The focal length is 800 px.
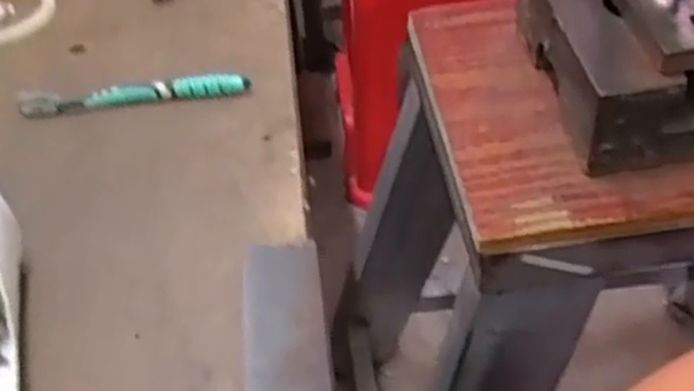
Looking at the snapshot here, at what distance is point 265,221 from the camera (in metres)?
0.556

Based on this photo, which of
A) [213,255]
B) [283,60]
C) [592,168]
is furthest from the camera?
[283,60]

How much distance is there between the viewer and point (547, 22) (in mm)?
643

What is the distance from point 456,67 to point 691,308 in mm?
733

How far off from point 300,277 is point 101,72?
0.312 metres

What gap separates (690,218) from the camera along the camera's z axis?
1.894 feet

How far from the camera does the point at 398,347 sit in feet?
4.088

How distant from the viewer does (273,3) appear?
0.742 meters

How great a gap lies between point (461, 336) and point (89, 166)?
32.2cm

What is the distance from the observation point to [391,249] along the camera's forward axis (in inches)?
40.96

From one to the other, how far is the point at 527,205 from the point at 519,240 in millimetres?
30

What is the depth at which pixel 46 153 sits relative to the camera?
24.37 inches

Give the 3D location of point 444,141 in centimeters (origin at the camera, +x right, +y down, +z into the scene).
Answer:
(8.1, -4.5, 66.2)

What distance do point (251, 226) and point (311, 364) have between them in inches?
5.06

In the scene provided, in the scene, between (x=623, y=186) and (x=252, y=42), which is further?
(x=252, y=42)

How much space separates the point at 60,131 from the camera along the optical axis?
0.632 metres

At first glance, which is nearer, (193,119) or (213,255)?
(213,255)

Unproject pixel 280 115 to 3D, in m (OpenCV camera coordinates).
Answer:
(-0.051, -0.062, 0.618)

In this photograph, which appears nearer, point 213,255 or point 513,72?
point 213,255

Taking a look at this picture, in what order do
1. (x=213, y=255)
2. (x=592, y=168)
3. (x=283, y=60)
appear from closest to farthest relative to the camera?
(x=213, y=255) → (x=592, y=168) → (x=283, y=60)

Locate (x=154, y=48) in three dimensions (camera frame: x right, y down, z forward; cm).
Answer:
(-17.4, -13.3, 72.3)

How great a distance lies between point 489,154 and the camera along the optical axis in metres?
0.628
